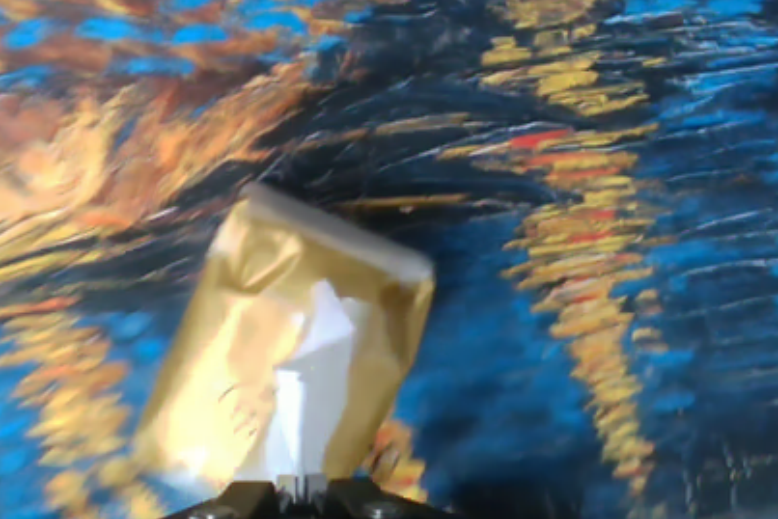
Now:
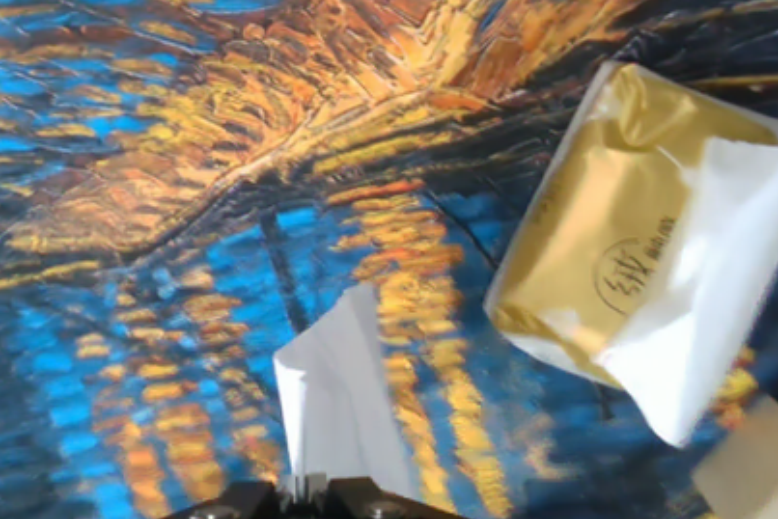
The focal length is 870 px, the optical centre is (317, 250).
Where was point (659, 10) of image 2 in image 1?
[300, 131]
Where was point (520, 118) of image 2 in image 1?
[169, 238]
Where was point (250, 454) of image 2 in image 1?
out of view
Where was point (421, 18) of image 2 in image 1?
[52, 135]
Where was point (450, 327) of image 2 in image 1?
[118, 444]
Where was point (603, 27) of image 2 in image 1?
[244, 148]
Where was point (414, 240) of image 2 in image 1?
[76, 358]
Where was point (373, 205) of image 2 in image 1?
[29, 323]
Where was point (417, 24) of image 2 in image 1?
[48, 141]
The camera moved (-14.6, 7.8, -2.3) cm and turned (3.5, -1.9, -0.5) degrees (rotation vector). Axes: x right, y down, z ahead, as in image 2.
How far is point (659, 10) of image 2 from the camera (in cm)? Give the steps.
Same point in image 1: (300, 131)
Lens distortion: small
Corrected for the turn = (300, 131) rotated by (-3.5, 1.9, 0.5) degrees = (330, 185)
Shift in x = 330 − 659 = -329 px
Pixels from centre = 330 − 317 = 13 px
Depth = (focal length × move right − pixels from centre × move ahead) / shift = (870 × (-14.6) − 13 × (-2.3)) / (-329) = (-12702 − (-29.9)) / (-329) = -12672.1 / (-329) = 38.5 cm
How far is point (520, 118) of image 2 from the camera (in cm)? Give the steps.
Same point in image 1: (169, 238)
Lens distortion: small
Corrected for the turn = (169, 238) rotated by (-3.5, 1.9, 0.5) degrees = (198, 290)
Shift in x = 198 − 520 = -322 px
Pixels from centre = 198 − 317 = -119 px
Depth = (focal length × move right − pixels from centre × move ahead) / shift = (870 × (-14.6) − (-119) × (-2.3)) / (-322) = (-12702 − 273.7) / (-322) = -12975.7 / (-322) = 40.3 cm
